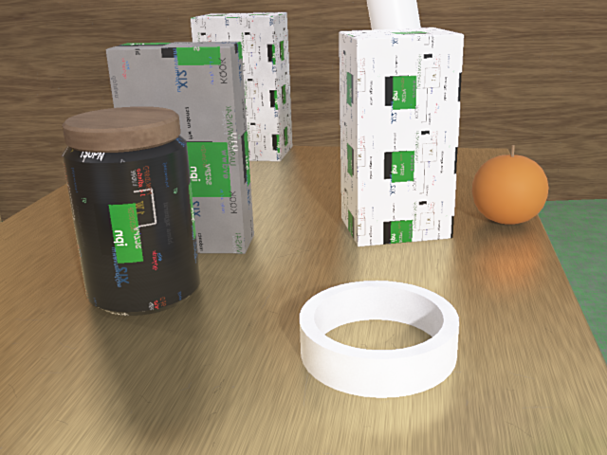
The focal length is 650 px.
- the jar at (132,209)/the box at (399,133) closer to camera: The jar.
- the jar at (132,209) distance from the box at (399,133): 21.7 cm.
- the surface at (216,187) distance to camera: 51.6 cm.
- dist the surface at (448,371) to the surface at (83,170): 24.9 cm.
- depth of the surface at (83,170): 40.5 cm.
